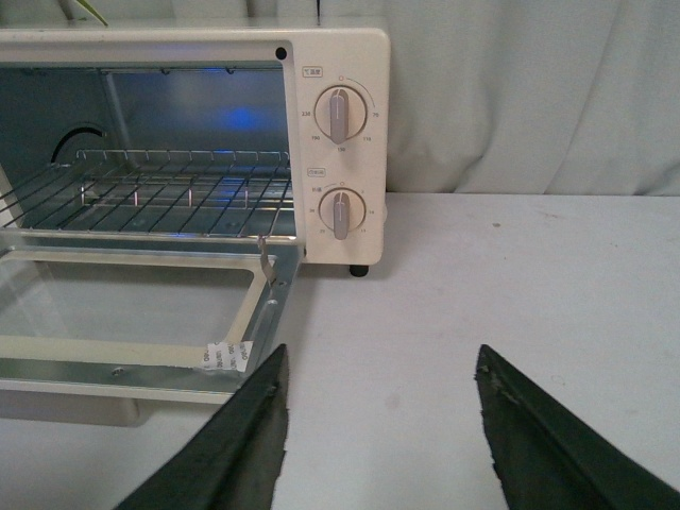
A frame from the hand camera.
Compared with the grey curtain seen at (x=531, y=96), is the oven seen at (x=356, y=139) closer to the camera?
Yes
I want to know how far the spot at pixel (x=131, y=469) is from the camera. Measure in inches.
9.2 inches
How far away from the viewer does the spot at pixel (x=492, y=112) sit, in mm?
481 millimetres
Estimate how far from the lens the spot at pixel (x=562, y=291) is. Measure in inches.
14.8 inches
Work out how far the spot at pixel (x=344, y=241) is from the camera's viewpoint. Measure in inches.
13.5 inches
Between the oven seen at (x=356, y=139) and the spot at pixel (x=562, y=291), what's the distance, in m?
0.231 metres
